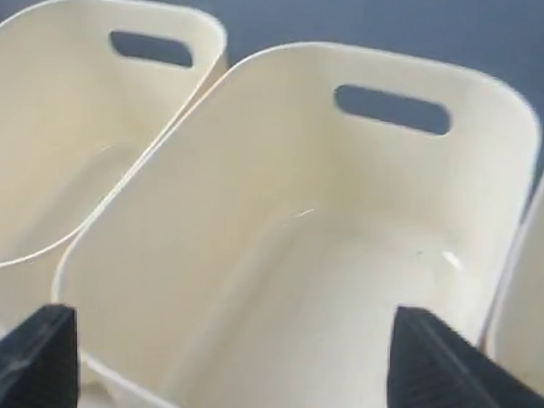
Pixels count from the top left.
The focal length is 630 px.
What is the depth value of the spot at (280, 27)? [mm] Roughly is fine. 818 mm.
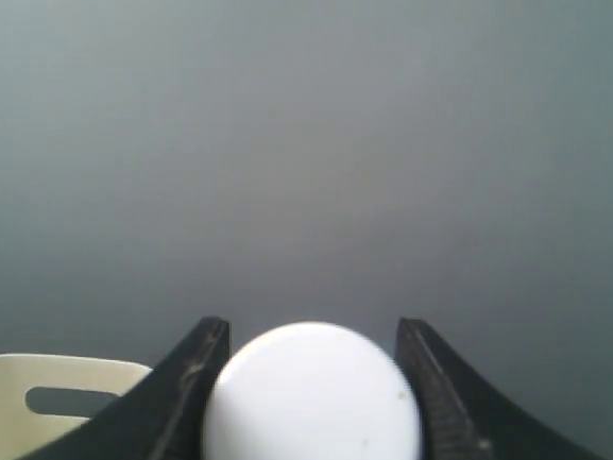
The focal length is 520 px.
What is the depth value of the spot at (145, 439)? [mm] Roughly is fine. 70 mm.
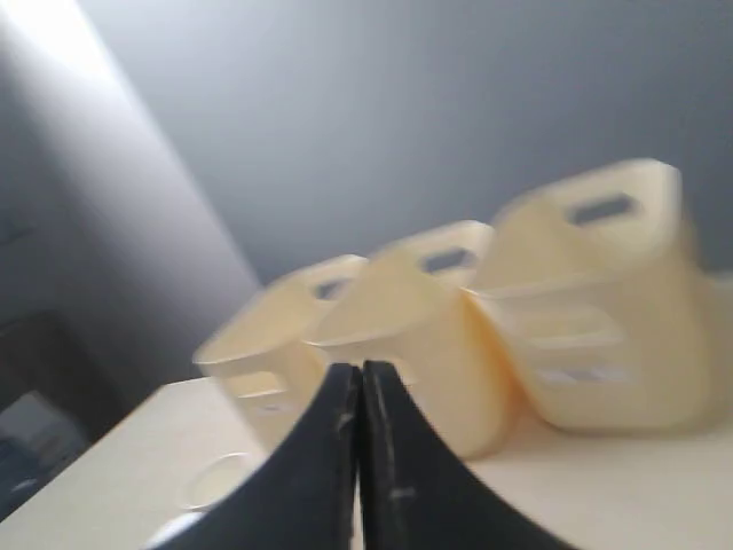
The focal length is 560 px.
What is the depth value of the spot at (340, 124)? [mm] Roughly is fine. 1080 mm.
